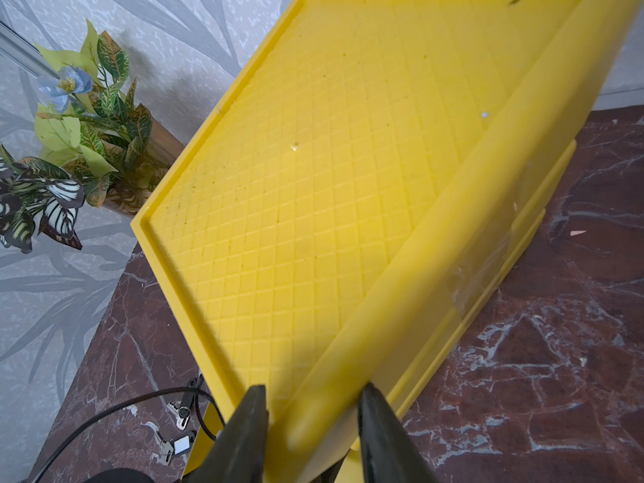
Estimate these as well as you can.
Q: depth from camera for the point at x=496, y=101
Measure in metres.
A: 0.097
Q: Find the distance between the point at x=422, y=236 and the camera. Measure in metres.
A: 0.079
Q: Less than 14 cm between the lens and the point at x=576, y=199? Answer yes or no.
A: No
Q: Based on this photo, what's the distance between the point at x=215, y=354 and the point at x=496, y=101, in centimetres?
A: 14.6
